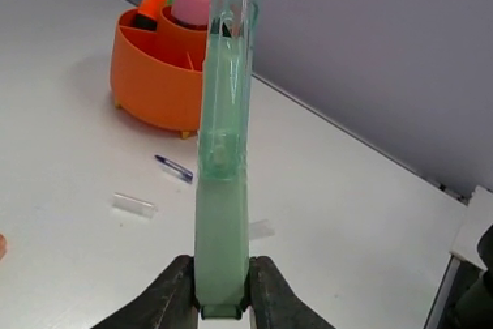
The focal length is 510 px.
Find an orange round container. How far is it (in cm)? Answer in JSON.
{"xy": [154, 71], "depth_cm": 53.4}
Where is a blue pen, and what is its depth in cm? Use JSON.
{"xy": [183, 172], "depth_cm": 55.7}
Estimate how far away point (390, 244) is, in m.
0.582
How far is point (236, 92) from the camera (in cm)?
13.6
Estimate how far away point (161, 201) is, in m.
0.514
